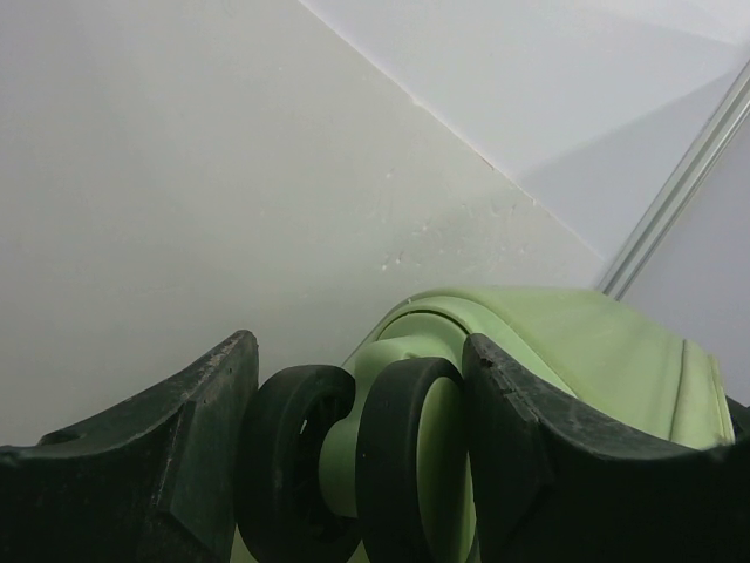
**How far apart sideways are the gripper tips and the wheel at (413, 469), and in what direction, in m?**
0.013m to the right

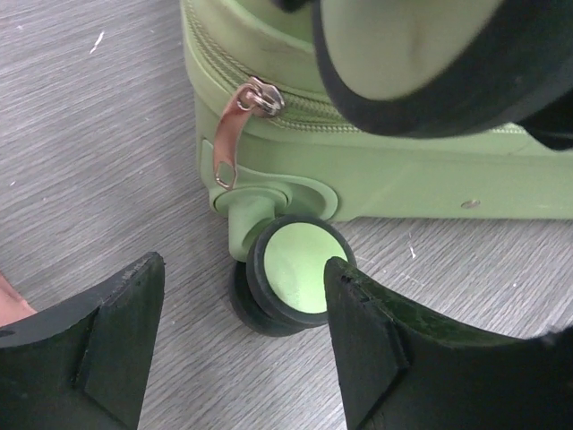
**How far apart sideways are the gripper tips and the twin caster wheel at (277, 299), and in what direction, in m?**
0.015m to the right

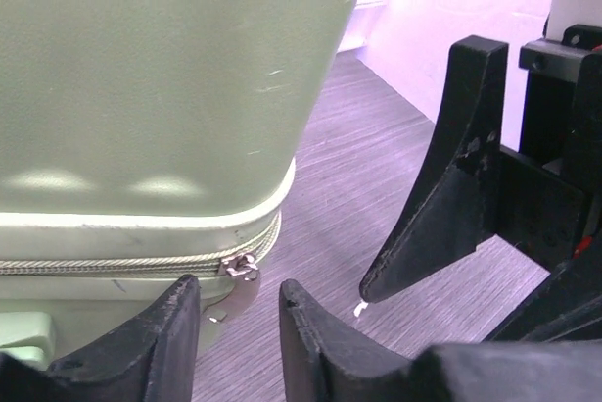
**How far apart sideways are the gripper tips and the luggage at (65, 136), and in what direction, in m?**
0.041m to the left

